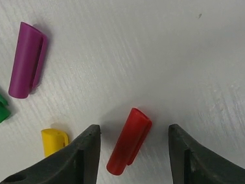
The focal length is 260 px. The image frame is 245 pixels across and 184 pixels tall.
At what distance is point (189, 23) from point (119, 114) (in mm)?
64

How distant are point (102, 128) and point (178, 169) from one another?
0.185 feet

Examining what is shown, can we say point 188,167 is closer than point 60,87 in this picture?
Yes

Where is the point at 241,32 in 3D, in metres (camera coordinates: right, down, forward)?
(0.063, -0.031, 0.132)

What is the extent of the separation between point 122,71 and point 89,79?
2.0 cm

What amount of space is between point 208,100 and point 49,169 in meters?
0.095

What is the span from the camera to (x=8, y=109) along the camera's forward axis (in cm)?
15.9

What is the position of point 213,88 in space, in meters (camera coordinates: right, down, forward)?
(0.051, -0.002, 0.140)

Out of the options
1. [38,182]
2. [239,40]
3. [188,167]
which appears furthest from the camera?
[239,40]

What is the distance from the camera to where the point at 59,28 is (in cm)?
14.5

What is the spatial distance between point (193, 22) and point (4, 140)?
5.28 inches

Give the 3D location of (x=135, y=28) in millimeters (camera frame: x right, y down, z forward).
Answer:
(7, -34, 139)

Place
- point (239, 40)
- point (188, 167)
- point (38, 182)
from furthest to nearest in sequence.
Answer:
point (239, 40) > point (188, 167) > point (38, 182)

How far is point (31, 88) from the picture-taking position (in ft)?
0.497

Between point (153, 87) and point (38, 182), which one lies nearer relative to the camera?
point (38, 182)

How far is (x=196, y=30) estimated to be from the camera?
135mm

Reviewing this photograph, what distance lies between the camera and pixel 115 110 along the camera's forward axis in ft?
0.491

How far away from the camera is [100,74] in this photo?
0.482 ft

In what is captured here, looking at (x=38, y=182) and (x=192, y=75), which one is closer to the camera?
(x=38, y=182)

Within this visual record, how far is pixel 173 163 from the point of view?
127 millimetres

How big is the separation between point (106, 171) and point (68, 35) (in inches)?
3.35

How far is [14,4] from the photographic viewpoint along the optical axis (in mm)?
146

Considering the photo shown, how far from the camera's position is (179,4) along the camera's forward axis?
0.134 meters
